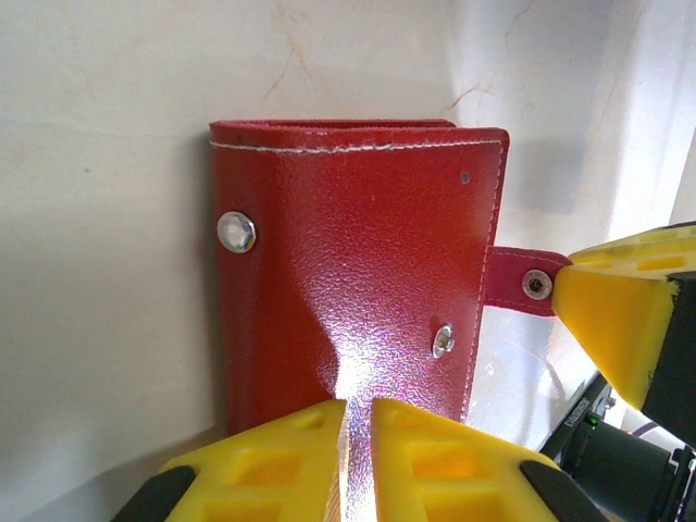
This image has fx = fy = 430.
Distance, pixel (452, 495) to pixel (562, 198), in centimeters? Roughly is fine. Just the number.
18
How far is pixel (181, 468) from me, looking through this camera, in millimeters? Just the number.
64
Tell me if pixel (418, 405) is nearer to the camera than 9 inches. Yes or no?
yes
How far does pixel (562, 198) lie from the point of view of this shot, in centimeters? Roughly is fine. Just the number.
20
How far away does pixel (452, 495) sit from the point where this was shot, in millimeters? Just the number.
58
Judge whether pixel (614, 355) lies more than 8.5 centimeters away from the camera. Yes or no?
yes
